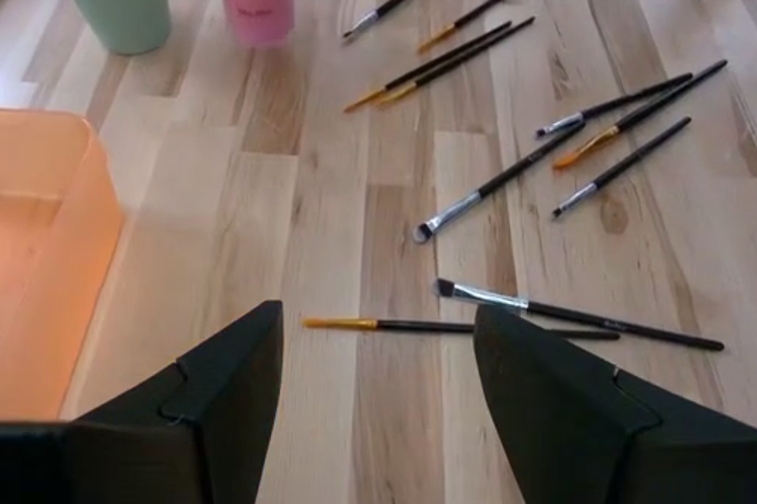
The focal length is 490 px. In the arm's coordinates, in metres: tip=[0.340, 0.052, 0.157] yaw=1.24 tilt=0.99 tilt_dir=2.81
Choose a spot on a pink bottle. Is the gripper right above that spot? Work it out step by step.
Pink bottle: pixel (255, 6)
Spot straight below the gripper: (360, 474)
Offset right in the picture ≈ -0.067 m
Offset up in the picture ≈ 0.291 m
Picture right, in the arm's axes = (cos(yaw), sin(yaw)) = (cos(1.24), sin(1.24)) = (0.325, 0.946)
Picture up, in the arm's axes = (-sin(yaw), cos(yaw)) = (-0.946, 0.325)
Move = offset right × picture right + offset up × picture up = -0.067 × (0.325, 0.946) + 0.291 × (-0.946, 0.325) = (-0.297, 0.031) m
New position = tip + move = (0.340, 0.052) + (-0.297, 0.031) = (0.043, 0.083) m
Length of the move = √((-0.297)² + 0.031²) = 0.299 m
Lined up (within 0.02 m)? 0.299 ≥ 0.02, so no
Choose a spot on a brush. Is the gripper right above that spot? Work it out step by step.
Brush: pixel (452, 291)
Spot straight below the gripper: (360, 474)
Offset right in the picture ≈ 0.053 m
Offset up in the picture ≈ 0.091 m
Picture right, in the arm's axes = (cos(yaw), sin(yaw)) = (cos(1.24), sin(1.24)) = (0.325, 0.946)
Picture up, in the arm's axes = (-sin(yaw), cos(yaw)) = (-0.946, 0.325)
Move = offset right × picture right + offset up × picture up = 0.053 × (0.325, 0.946) + 0.091 × (-0.946, 0.325) = (-0.069, 0.080) m
New position = tip + move = (0.340, 0.052) + (-0.069, 0.080) = (0.271, 0.132) m
Length of the move = √((-0.069)² + 0.080²) = 0.106 m
Lined up (within 0.02 m)? 0.106 ≥ 0.02, so no
